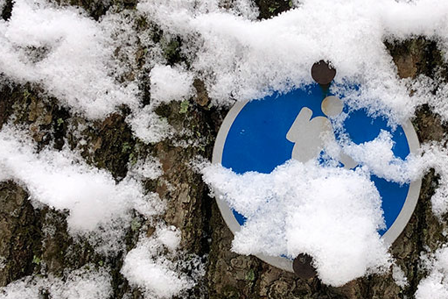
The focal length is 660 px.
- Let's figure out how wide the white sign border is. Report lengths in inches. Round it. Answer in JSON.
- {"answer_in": 3}
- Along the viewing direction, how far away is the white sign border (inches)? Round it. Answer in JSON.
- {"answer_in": 11}
